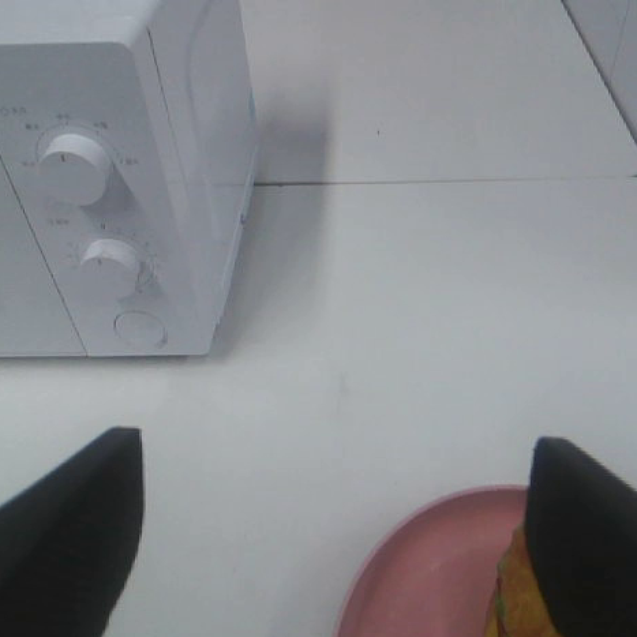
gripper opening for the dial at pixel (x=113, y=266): 4 centimetres
